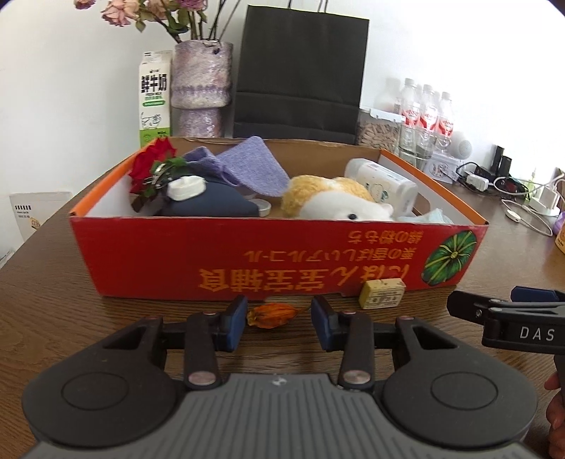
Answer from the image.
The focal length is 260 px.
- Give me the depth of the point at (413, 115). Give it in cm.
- About 54.3 cm from the camera.
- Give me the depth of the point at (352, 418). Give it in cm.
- About 4.4 cm from the camera.
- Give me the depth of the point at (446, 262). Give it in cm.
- About 19.3 cm from the camera.
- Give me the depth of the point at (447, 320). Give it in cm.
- About 18.1 cm from the camera.
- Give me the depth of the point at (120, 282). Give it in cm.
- About 16.0 cm from the camera.
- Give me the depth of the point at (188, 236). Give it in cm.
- About 14.5 cm from the camera.
